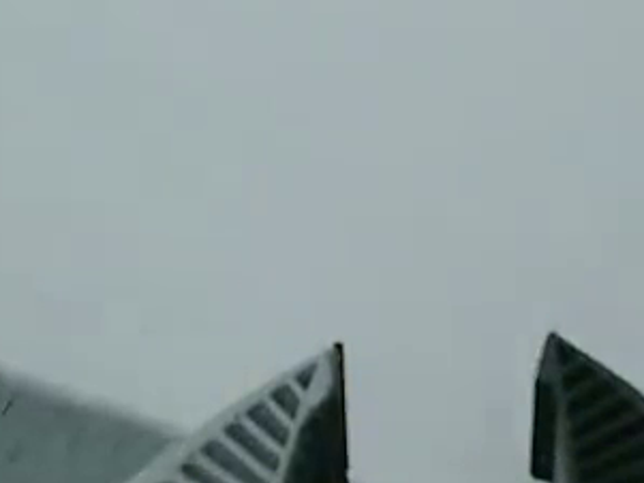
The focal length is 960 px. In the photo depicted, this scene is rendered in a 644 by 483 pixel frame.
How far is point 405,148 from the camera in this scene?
41.5 cm

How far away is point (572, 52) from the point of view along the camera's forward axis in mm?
380

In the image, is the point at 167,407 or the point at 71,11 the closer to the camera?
the point at 71,11

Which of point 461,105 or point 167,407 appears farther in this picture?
point 167,407

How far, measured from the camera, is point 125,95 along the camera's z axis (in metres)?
0.433

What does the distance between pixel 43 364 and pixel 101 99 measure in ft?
0.508

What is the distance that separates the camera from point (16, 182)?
0.465m

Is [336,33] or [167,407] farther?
[167,407]

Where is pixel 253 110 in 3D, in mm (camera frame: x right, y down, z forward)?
(-29, -57, 424)

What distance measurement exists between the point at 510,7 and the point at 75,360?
0.283m

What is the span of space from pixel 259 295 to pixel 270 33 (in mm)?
128

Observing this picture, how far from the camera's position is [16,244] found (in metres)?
0.482

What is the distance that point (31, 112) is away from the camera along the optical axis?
1.466 feet

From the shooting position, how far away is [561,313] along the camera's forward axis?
0.431 meters

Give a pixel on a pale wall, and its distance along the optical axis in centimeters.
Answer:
(437, 375), 46.4 centimeters

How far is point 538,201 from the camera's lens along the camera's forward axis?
0.410 m

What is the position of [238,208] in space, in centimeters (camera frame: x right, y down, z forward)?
(-3.7, -1.5, 44.6)
